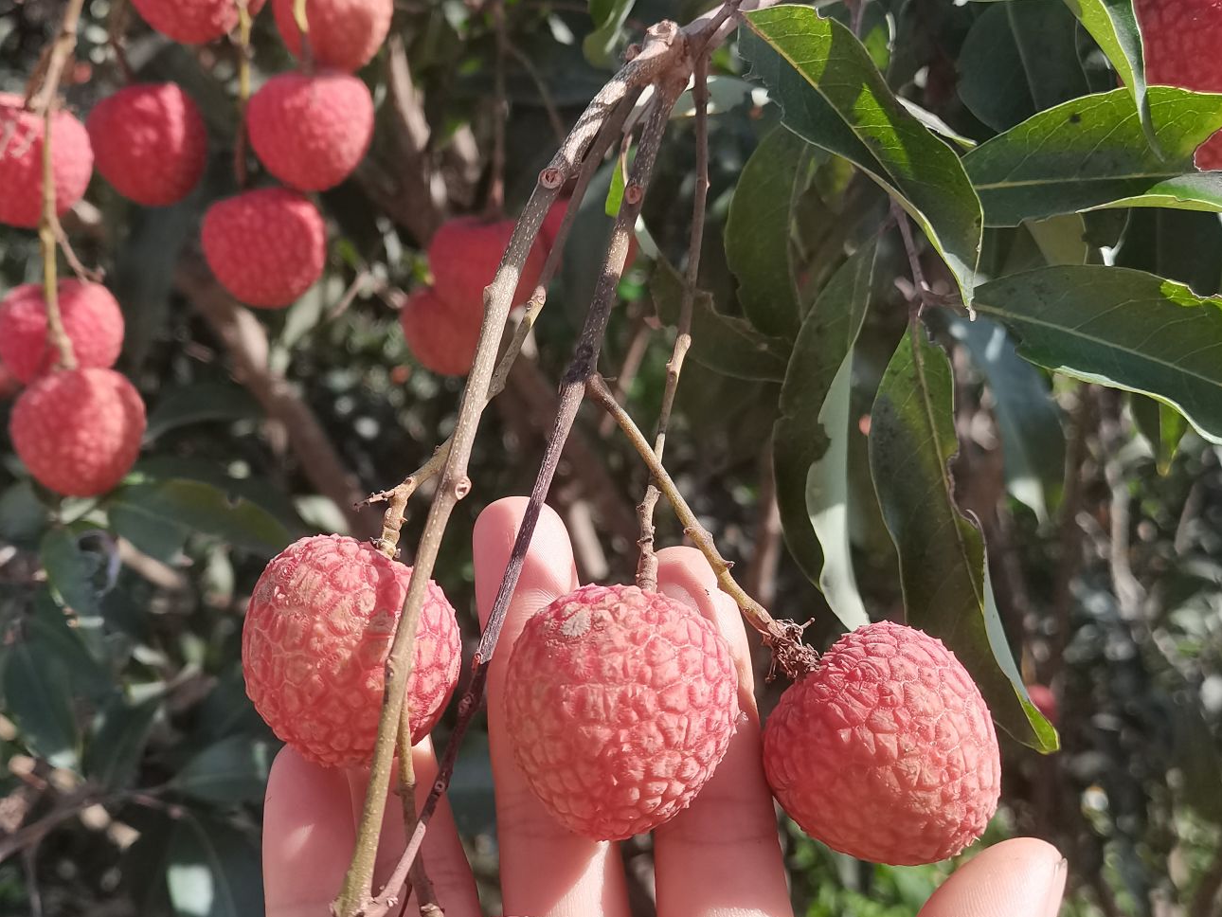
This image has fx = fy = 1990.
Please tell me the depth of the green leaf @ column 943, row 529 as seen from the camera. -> ~28.0 cm
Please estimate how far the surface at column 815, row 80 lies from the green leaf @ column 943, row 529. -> ~7.2 cm
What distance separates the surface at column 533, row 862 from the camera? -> ~30.5 cm
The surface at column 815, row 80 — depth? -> ~24.2 cm
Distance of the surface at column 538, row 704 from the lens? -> ~25.1 cm
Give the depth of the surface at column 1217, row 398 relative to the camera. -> ~25.6 cm
